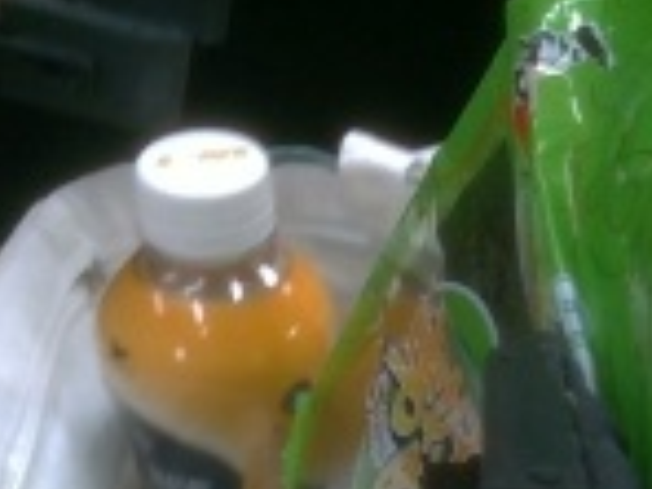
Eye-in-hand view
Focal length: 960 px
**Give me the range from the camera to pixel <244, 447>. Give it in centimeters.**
24.9

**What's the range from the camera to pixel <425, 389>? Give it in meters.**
0.151

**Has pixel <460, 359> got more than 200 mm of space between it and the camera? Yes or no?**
no

